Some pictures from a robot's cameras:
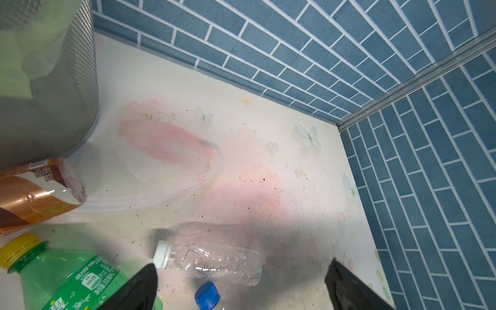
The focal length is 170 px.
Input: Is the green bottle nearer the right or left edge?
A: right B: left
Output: B
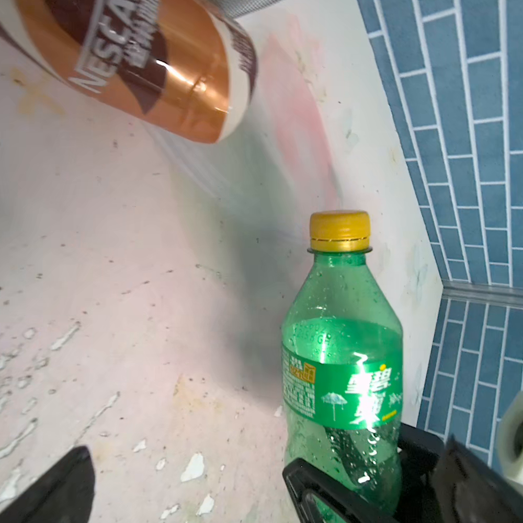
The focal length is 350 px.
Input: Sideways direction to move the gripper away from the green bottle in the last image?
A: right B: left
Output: B
